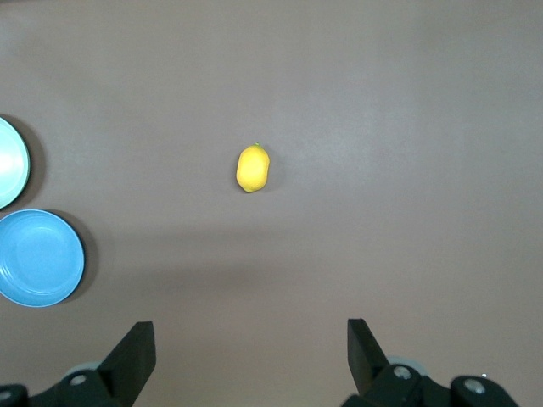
up/down move to align with the lemon (tool frame) ... Up: 8.1 centimeters
axial distance tip to the lemon ... 42.9 centimeters
